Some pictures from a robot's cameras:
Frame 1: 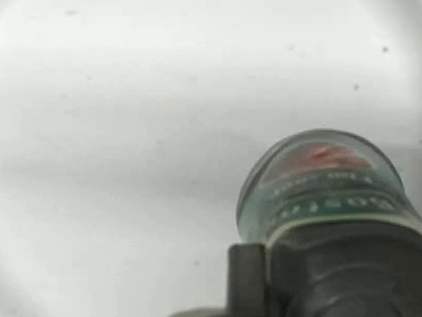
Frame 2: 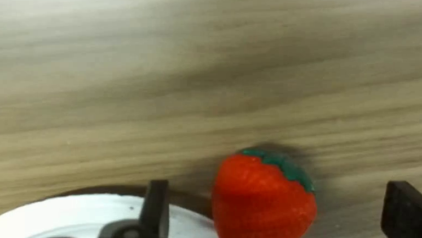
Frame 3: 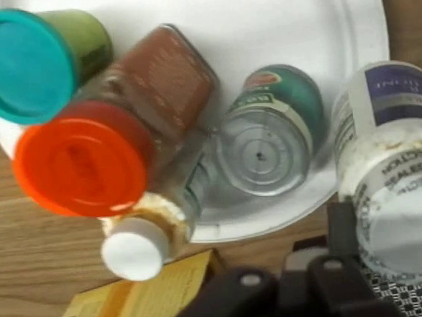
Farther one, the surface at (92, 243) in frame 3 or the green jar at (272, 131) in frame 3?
The surface at (92, 243) in frame 3, it's more distant.
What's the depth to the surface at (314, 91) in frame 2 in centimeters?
Its depth is about 19.0 centimetres.
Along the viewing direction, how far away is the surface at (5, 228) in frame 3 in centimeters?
Its depth is about 39.3 centimetres.
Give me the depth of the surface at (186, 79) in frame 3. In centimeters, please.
Depth: 27.2 centimetres.
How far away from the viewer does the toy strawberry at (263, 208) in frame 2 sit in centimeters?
Around 16.1 centimetres.
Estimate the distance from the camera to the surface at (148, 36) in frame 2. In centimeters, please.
The depth is 18.5 centimetres.
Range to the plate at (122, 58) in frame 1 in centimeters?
It's 25.4 centimetres away.
